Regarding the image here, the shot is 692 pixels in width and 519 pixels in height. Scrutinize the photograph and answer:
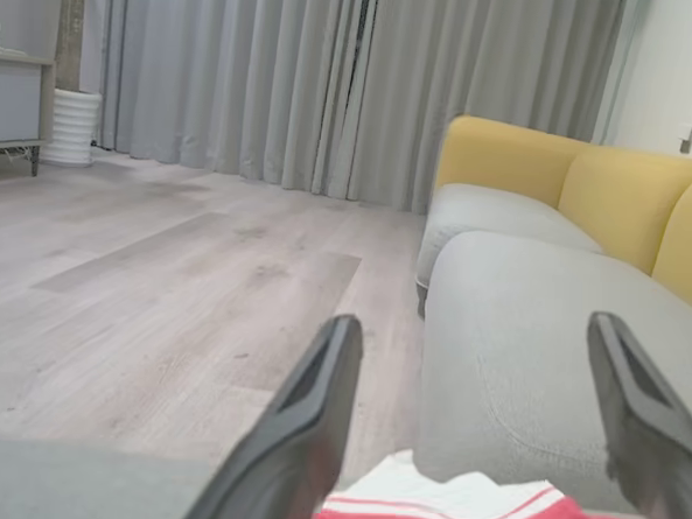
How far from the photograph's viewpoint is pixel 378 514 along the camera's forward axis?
1.079 feet

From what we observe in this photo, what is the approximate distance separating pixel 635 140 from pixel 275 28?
2164 millimetres

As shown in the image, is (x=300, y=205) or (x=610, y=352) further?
(x=300, y=205)

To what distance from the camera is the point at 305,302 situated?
5.773ft

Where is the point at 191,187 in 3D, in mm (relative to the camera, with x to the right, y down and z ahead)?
(-770, -370, 3180)

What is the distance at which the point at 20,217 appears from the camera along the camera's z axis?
2147 mm

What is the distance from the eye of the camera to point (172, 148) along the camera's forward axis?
3.77 meters

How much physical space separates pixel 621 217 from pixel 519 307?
113.8 centimetres

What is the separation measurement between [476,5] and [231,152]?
1724 millimetres

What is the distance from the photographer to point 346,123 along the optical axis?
3610mm

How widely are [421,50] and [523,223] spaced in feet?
6.70

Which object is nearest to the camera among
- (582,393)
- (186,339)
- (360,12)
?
(582,393)

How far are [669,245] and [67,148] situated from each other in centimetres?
278.6

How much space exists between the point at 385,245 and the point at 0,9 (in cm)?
198.1

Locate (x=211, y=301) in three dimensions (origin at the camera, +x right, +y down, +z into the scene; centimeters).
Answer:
(-35.7, 11.7, 167.0)

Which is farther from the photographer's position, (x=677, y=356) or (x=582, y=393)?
(x=677, y=356)

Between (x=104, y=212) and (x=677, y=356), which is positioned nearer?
(x=677, y=356)

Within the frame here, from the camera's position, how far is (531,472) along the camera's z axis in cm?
50.8

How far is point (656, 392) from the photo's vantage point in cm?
7.9

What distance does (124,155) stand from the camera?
3.79 metres

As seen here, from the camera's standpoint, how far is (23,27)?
3020 millimetres

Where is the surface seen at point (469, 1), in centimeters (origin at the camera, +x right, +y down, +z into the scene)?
(72.7, -153.4, 336.0)

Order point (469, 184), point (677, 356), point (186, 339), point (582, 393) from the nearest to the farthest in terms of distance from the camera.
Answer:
point (582, 393)
point (677, 356)
point (186, 339)
point (469, 184)
